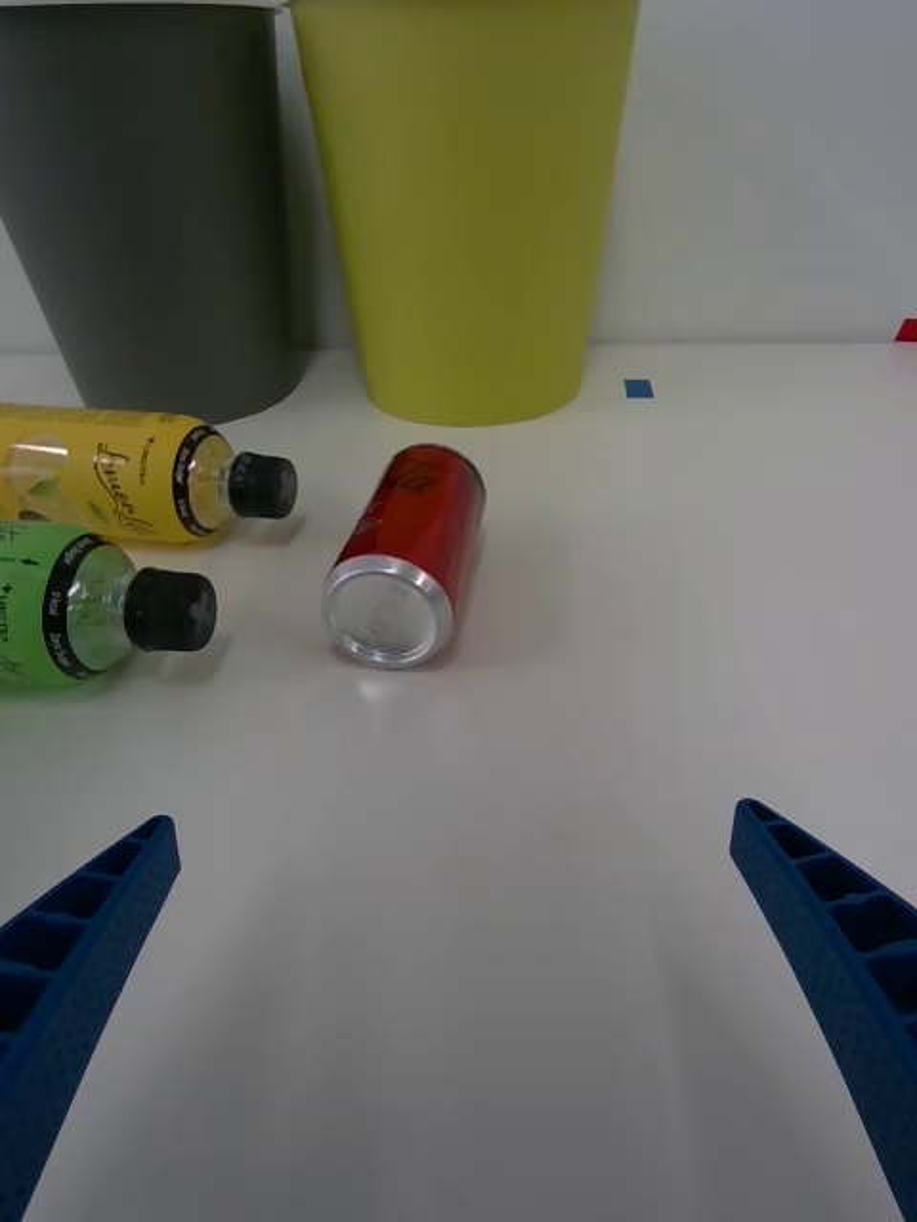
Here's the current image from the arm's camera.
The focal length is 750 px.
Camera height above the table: 198 mm
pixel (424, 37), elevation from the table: 208 mm
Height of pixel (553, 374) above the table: 26 mm
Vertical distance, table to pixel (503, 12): 216 mm
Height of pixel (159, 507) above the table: 32 mm
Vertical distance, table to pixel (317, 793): 0 mm
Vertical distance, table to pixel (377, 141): 165 mm
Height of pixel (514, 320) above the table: 67 mm
